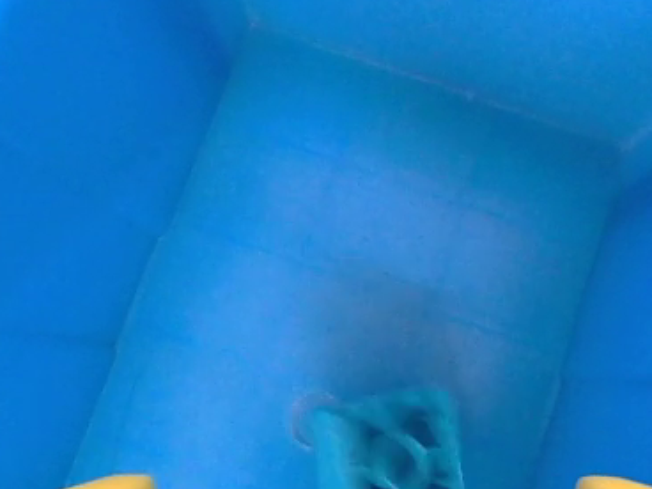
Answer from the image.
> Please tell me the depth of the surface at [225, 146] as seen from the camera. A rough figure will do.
22 centimeters
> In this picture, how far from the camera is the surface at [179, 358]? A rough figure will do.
21 centimeters
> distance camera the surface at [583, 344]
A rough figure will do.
19 centimeters
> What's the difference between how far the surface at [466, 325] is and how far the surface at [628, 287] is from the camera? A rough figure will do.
3 centimeters
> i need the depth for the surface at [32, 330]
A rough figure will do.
16 centimeters
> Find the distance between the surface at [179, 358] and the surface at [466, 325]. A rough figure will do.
9 centimeters
